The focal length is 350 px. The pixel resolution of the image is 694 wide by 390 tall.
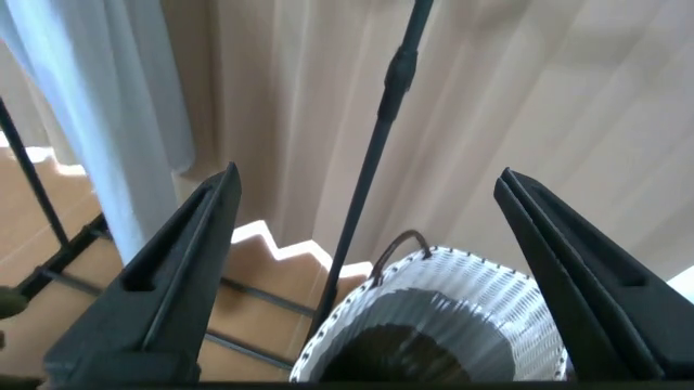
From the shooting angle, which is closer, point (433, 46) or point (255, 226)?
point (433, 46)

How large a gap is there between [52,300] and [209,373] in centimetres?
47.8

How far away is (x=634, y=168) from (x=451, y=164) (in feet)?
1.190

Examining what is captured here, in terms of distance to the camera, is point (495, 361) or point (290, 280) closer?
point (495, 361)

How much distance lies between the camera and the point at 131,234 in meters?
0.528

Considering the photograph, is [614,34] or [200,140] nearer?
[614,34]

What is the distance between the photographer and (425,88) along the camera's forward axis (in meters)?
0.699

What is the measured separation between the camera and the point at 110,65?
393mm

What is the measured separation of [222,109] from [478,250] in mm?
768

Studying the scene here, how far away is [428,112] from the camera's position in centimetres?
73.1

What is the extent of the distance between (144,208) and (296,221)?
0.571 metres

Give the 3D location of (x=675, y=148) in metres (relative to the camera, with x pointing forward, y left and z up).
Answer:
(0.662, -0.635, 0.095)

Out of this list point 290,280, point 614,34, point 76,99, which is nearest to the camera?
point 76,99

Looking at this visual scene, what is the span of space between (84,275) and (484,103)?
113.3 cm

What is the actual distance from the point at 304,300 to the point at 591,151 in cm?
80.1

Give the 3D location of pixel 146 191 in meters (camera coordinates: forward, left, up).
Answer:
(0.522, 0.297, 0.010)

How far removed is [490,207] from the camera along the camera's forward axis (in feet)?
2.809

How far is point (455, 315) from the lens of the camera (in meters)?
0.828

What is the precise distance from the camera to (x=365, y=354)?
861 mm

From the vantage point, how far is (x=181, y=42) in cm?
76.0

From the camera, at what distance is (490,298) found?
30.15 inches

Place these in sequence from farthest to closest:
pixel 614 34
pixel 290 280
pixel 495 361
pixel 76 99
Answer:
pixel 290 280
pixel 495 361
pixel 614 34
pixel 76 99

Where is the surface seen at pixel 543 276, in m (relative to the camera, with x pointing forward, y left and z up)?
(0.147, -0.084, -0.033)
